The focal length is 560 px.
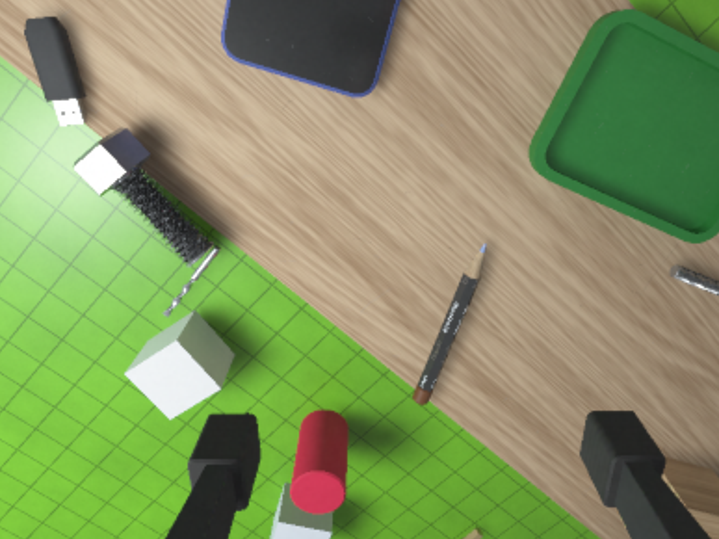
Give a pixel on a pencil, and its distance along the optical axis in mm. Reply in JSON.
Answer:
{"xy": [448, 329], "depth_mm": 326}

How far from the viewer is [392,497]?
0.388 meters

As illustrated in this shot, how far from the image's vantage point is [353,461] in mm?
376

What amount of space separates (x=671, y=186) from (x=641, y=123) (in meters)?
0.041

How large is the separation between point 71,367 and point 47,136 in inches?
5.49

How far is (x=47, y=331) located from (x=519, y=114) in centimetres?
29.8

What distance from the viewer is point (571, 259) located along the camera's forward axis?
32.0 cm

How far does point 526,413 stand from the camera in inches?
14.19

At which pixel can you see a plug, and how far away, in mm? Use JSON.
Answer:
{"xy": [56, 67], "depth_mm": 274}

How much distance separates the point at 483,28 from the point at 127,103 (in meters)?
0.183

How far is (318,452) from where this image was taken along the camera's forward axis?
32.1 centimetres

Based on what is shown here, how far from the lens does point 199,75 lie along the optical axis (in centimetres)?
28.4

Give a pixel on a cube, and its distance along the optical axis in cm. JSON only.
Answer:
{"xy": [181, 365], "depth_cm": 30.5}

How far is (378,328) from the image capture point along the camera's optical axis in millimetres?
337

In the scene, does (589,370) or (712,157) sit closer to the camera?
(712,157)

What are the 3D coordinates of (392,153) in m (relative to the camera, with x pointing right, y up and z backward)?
(0.018, 0.062, -0.298)

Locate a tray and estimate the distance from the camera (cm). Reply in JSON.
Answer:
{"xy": [660, 127], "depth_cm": 28.8}

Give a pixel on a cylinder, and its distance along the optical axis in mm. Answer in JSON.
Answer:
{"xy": [320, 463], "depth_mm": 312}

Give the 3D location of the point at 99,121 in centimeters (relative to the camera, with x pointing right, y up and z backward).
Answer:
(-13.3, 7.5, -29.3)

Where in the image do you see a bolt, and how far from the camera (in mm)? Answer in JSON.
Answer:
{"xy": [123, 175], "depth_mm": 279}

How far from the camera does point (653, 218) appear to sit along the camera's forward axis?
29.9cm
